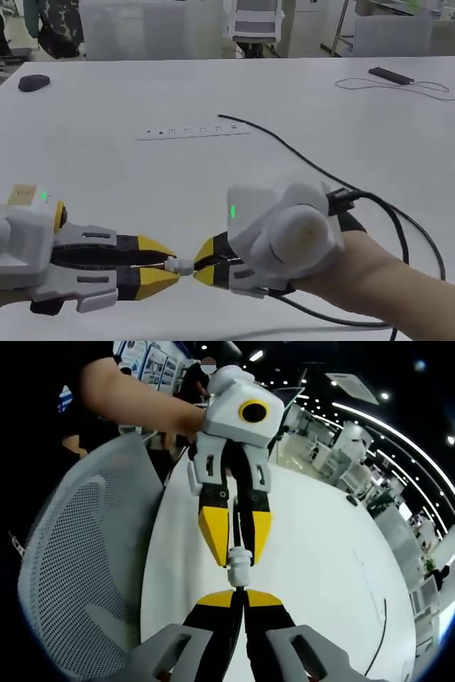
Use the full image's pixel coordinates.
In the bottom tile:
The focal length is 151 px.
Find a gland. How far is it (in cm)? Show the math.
Location: (240, 558)
Opposite edges: (227, 565), (249, 567)
Size in pixels = sqrt((249 - 227)**2 + (567 - 565)**2) = 22 px
Actual size ~ 1.7 cm
Depth = focal length * actual size / size in pixels = 151 * 1.7 / 22 = 11.7 cm
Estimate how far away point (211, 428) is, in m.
0.127
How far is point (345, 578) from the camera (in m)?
0.295
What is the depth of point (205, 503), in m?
0.118
